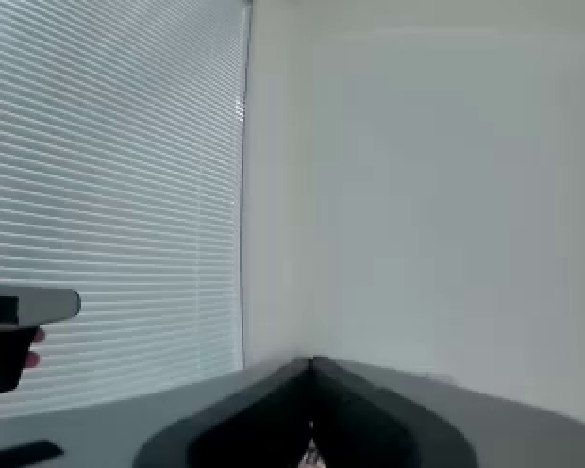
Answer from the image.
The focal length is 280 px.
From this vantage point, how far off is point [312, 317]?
110.2 cm
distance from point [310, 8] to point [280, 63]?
42.8 cm
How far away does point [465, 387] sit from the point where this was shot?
73.1 cm
